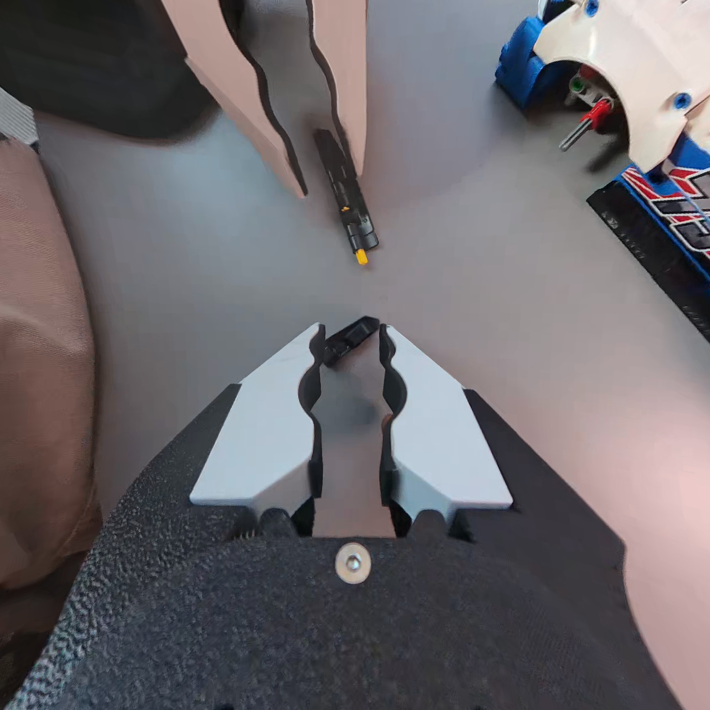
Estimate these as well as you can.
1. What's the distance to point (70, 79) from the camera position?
~18.4 centimeters
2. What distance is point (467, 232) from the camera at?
~15.8 centimeters
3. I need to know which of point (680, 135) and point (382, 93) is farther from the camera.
Point (382, 93)
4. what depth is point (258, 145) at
~13.7 centimeters
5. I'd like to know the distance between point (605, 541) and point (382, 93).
~25.8 centimeters
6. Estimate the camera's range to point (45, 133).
~21.0 centimeters
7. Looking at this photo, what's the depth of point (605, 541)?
~13.9 centimeters
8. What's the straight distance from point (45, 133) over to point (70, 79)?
~5.1 centimeters
